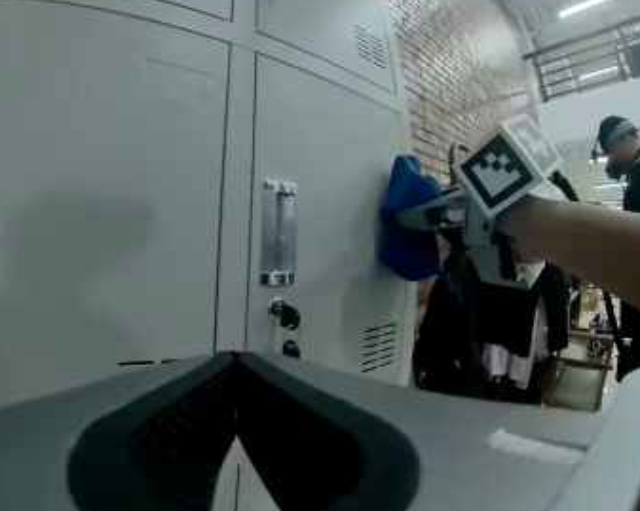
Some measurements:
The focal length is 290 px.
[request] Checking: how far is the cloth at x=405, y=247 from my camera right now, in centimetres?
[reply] 38.9 cm
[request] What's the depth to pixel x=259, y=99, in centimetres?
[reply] 27.0 cm
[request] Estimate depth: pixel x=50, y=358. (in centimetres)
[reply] 15.4 cm
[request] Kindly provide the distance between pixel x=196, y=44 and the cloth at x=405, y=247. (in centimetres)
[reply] 34.7 cm
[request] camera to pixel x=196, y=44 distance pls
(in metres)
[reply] 0.220 m
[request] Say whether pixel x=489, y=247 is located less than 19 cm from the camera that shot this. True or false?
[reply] false
